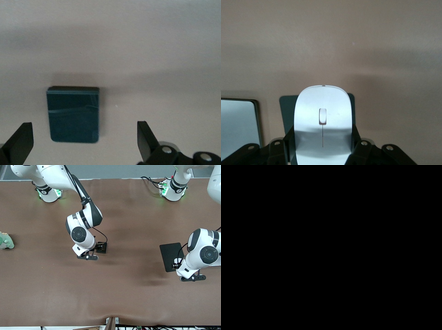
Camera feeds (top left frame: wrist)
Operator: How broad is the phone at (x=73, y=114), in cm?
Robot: 6.8 centimetres.
